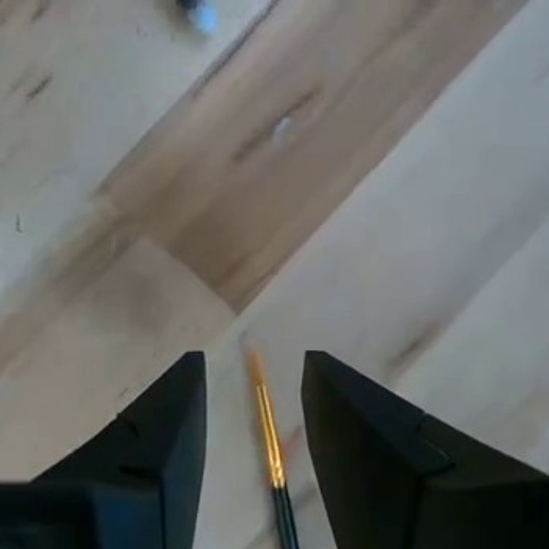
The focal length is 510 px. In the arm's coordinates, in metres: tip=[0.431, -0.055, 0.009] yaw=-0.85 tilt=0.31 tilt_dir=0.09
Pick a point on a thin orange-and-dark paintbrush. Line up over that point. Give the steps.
Thin orange-and-dark paintbrush: at (272, 454)
Where the gripper would land: (246, 351)
Offset right in the image ≈ 0.007 m
Offset up in the image ≈ -0.027 m
Image right, in the arm's axes = (cos(yaw), sin(yaw)) = (cos(-0.85), sin(-0.85)) = (0.660, -0.751)
Image up, in the arm's axes = (-sin(yaw), cos(yaw)) = (0.751, 0.660)
Move = offset right × image right + offset up × image up = 0.007 × (0.660, -0.751) + (-0.027) × (0.751, 0.660) = (-0.016, -0.023) m
Target = tip + move = (0.431, -0.055) + (-0.016, -0.023) = (0.415, -0.078) m
Length of the move = √((-0.016)² + (-0.023)²) = 0.028 m
Lined up before moving (within 0.02 m)? 0.028 ≥ 0.02, so no
